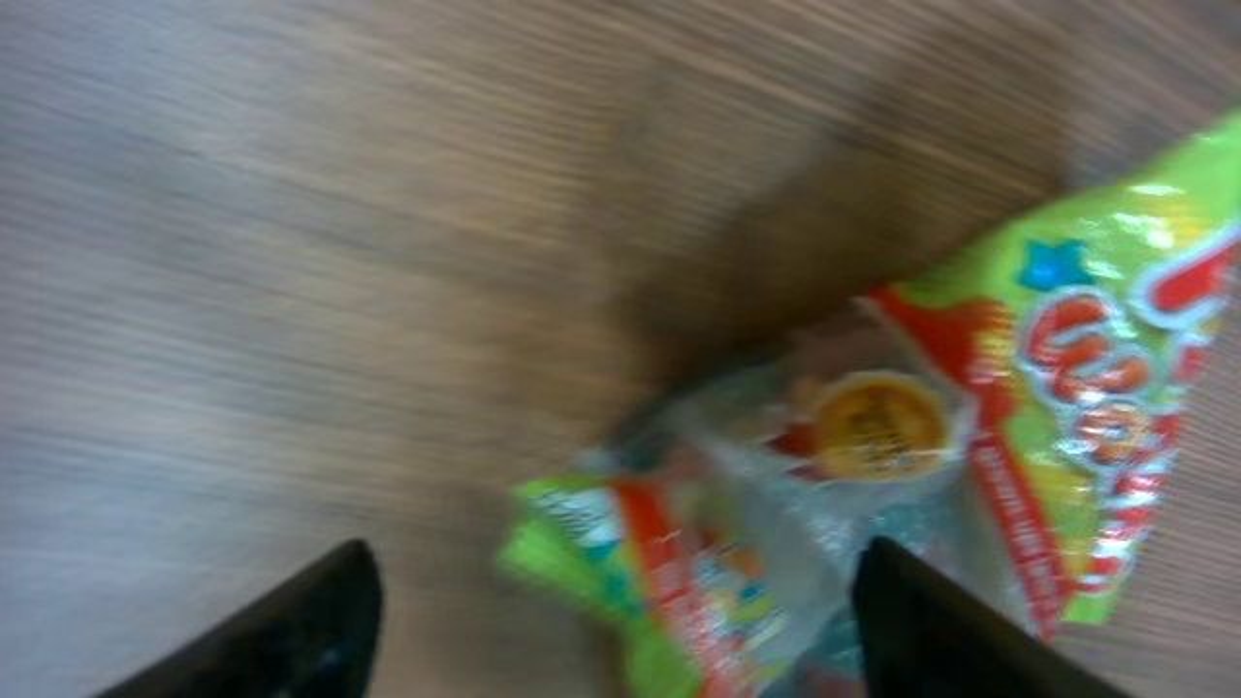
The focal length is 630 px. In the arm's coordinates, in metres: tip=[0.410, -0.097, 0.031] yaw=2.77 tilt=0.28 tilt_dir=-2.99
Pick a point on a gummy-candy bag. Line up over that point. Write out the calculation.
Gummy-candy bag: pixel (954, 425)
Spot straight below the gripper: (603, 540)
Error right in the image ≈ 0.063 m
Error up in the image ≈ 0.015 m
Image right, in the arm's axes = (cos(yaw), sin(yaw)) = (cos(2.77), sin(2.77)) = (-0.932, 0.363)
Image up, in the arm's axes = (-sin(yaw), cos(yaw)) = (-0.363, -0.932)
Move = error right × image right + error up × image up = 0.063 × (-0.932, 0.363) + 0.015 × (-0.363, -0.932) = (-0.064, 0.009) m
Goal = tip + move = (0.410, -0.097) + (-0.064, 0.009) = (0.346, -0.088) m
Distance to move = √((-0.064)² + 0.009²) = 0.065 m
Lined up already (within 0.02 m)? 0.065 ≥ 0.02, so no
